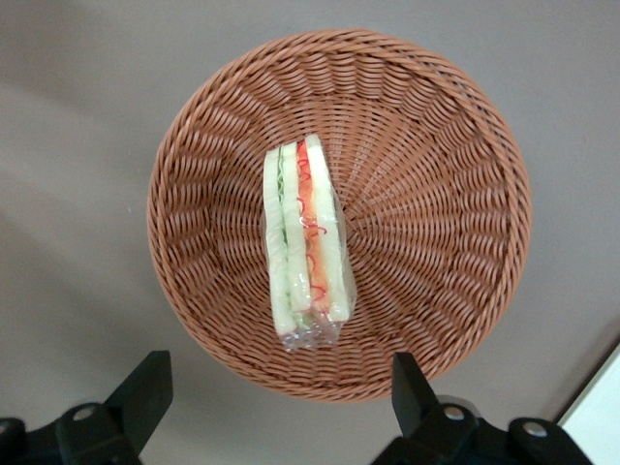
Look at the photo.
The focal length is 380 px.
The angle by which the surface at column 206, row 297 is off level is 59 degrees.
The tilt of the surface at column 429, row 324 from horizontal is 61 degrees.
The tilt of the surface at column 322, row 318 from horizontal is 14 degrees.
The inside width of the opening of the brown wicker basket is 272 mm.
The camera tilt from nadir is 14 degrees.
